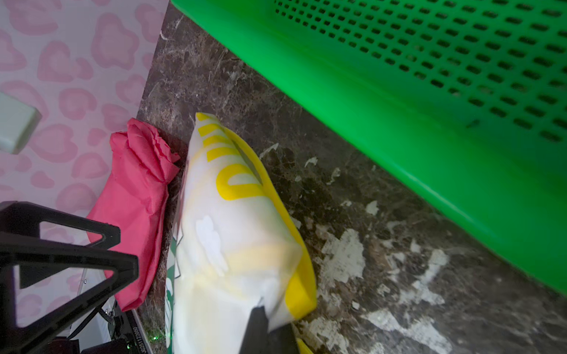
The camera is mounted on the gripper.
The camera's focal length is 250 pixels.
Pixel (451, 308) has a depth from the camera of 149 mm.
Between pixel (326, 17) and pixel (6, 191), the distance is 599 mm.
The vector from pixel (51, 336) to pixel (127, 278) has a length of 40 mm.
Pixel (51, 336) appears at a camera distance of 114 mm.
The distance of pixel (420, 80) from pixel (291, 71) is about 104 mm.
